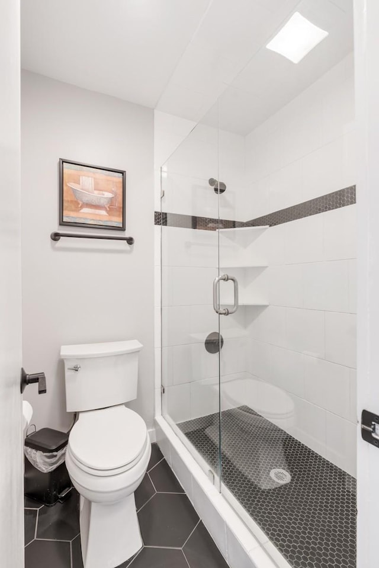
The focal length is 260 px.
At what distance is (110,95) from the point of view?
186cm

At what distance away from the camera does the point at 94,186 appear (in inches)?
70.5

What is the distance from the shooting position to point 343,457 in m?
1.25

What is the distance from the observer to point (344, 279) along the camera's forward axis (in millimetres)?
1298

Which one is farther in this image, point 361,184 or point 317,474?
point 317,474

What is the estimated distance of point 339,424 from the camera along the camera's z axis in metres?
1.32

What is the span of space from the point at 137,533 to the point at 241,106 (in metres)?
2.37

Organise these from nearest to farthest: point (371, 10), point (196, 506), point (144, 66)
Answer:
point (371, 10), point (196, 506), point (144, 66)

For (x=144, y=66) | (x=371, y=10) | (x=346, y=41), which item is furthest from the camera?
(x=144, y=66)

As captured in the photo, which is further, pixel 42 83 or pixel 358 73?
pixel 42 83

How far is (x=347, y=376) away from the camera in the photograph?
1291mm

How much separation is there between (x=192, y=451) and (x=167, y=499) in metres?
0.26

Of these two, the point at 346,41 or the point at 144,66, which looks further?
the point at 144,66

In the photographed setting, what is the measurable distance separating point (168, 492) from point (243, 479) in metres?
0.48

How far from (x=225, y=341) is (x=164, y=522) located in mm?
939

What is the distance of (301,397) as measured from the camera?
148 centimetres

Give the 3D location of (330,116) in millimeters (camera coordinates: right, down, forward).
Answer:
(722, -857, 1354)

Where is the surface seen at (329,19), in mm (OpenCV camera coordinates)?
(592, -1116, 1119)

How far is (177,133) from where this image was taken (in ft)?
6.84

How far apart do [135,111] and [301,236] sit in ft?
4.91

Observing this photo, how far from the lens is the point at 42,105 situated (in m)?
1.66

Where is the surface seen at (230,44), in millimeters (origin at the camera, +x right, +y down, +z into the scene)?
(224, -1320, 1462)

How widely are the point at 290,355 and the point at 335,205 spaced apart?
86cm
